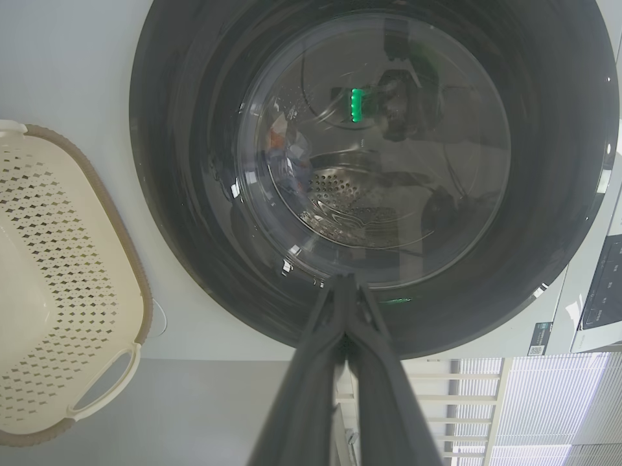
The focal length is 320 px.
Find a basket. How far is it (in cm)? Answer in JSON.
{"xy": [45, 290], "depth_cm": 40.2}
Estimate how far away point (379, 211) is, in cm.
36.5
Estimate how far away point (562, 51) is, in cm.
25.8
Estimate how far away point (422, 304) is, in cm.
38.1
